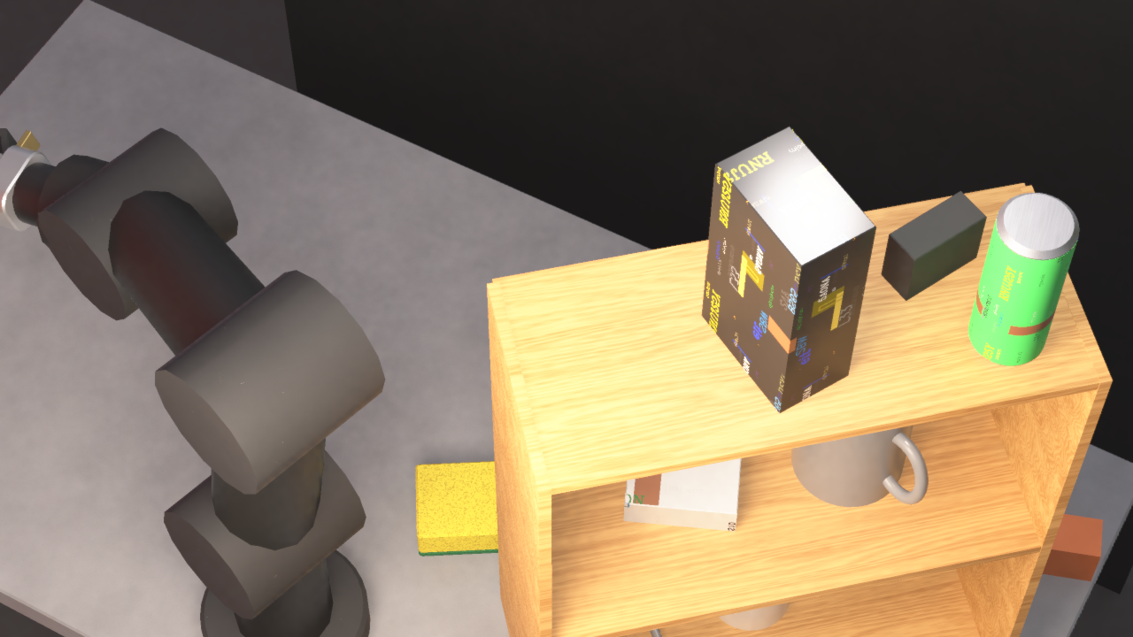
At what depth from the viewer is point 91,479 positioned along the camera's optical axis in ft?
6.95

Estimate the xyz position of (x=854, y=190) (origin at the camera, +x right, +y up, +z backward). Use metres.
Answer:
(0.314, 0.140, -2.601)

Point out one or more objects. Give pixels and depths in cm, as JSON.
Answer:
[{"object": "box", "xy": [785, 268], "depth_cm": 147.9}]

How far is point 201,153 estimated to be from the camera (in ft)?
7.61

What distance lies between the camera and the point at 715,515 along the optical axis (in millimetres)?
1797

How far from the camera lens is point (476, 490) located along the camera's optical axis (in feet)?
6.79

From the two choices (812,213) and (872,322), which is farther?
(872,322)

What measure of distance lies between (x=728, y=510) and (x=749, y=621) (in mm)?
248

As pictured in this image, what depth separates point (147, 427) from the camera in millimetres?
2147

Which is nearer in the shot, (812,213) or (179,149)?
(812,213)

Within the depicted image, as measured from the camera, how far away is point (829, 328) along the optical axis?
1.54 m

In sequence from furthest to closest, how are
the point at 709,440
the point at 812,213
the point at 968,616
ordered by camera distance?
the point at 968,616, the point at 709,440, the point at 812,213

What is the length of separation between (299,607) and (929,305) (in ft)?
1.96

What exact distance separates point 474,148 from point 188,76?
60.6 centimetres

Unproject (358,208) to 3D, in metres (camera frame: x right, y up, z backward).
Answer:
(-0.199, 0.106, -2.284)

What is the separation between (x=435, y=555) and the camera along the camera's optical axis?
2074 mm

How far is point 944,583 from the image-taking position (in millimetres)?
2053

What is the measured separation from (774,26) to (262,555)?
3.000 feet
